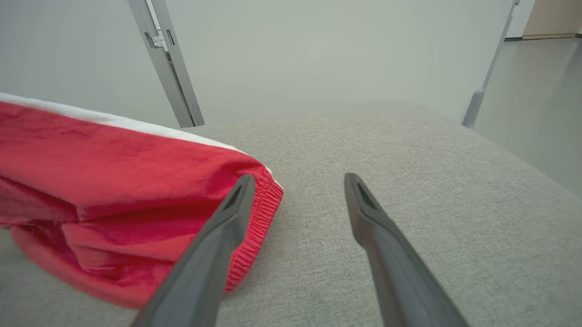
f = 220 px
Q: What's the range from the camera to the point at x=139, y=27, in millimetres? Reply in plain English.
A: The point at x=139, y=27 appears at a camera distance of 532 mm.
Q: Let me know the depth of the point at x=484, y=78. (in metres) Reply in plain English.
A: In this image, the depth of the point at x=484, y=78 is roughly 0.750 m.
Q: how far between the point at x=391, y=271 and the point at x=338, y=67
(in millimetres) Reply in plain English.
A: Measured point to point, the point at x=391, y=271 and the point at x=338, y=67 are 685 mm apart.
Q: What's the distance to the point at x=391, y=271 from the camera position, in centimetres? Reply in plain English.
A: The point at x=391, y=271 lies at roughly 6.4 cm from the camera.
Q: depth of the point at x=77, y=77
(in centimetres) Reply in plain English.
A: In this image, the depth of the point at x=77, y=77 is roughly 56.9 cm.
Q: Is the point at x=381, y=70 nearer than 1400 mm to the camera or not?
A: Yep.
